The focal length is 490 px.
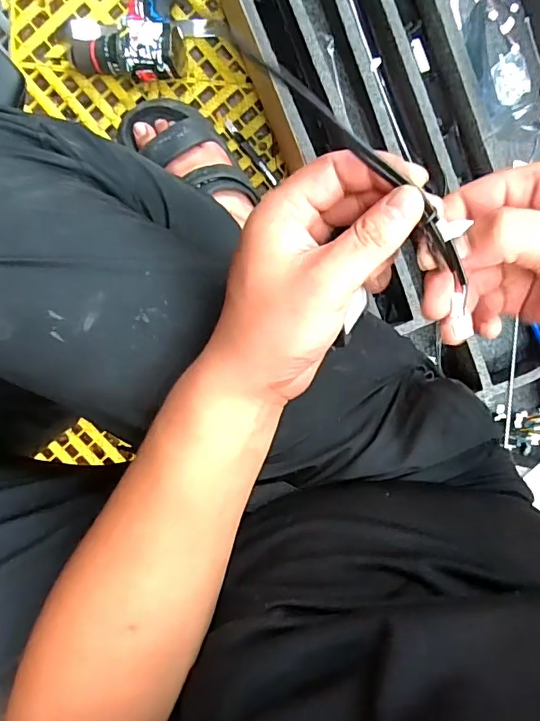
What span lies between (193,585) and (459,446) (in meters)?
0.194

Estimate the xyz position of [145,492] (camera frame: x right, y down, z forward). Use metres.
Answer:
(-0.065, 0.069, 0.260)

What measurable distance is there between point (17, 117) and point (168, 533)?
254 millimetres

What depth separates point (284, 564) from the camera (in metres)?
0.284

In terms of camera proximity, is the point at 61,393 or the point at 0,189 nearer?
the point at 0,189

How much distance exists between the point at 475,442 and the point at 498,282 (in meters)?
0.119

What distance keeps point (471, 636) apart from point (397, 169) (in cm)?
20.5

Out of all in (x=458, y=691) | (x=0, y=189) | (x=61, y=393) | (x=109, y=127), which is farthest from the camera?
(x=109, y=127)

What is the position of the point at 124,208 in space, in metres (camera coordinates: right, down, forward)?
(-0.092, -0.096, 0.314)

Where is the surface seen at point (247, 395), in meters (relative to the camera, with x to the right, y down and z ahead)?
(-0.012, 0.018, 0.254)

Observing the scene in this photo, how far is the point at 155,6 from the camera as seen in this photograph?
66.3 cm

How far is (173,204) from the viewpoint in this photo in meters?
0.404

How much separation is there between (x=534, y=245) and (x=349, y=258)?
80 mm

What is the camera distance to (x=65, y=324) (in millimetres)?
266

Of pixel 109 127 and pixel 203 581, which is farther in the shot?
pixel 109 127

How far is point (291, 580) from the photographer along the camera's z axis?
0.269 m

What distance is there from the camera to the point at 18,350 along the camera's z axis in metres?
0.270

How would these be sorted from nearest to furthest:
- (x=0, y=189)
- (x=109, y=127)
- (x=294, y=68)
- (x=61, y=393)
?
(x=0, y=189) < (x=61, y=393) < (x=294, y=68) < (x=109, y=127)

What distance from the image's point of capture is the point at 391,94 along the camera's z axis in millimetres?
660

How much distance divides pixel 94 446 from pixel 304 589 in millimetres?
274

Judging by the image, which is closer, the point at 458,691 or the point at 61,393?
the point at 458,691

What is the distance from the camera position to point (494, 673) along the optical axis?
18.7cm

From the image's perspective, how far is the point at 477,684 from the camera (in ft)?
0.607
